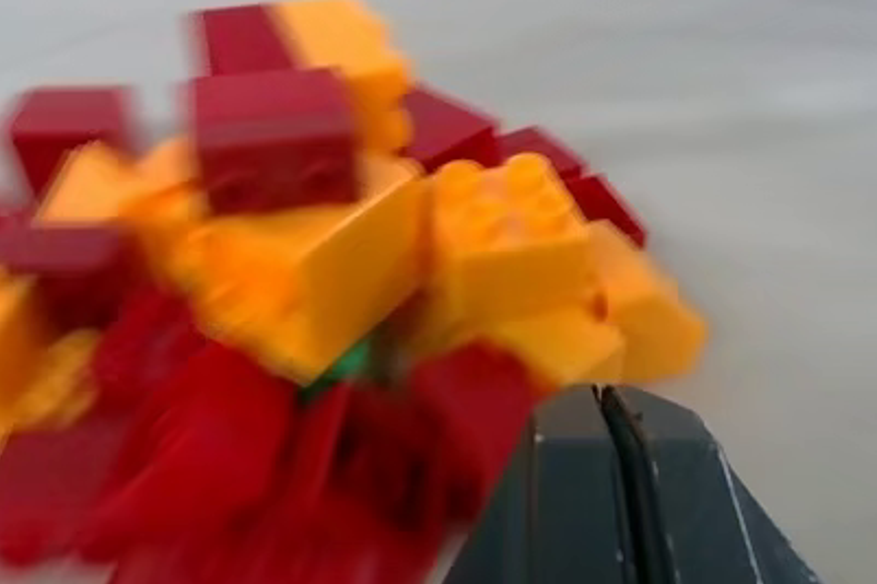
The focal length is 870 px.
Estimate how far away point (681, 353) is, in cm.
21.6
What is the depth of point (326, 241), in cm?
16.3
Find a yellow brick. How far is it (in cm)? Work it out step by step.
Location: (637, 300)
Edges: (618, 230), (673, 375)
Apparent size = √((673 - 618)² + (375 - 230)²) = 155 px
True size ≈ 3.9 cm
Depth = focal length · true size / apparent size = 870 · 3.9 / 155 = 21.9 cm
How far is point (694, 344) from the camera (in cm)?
21.6
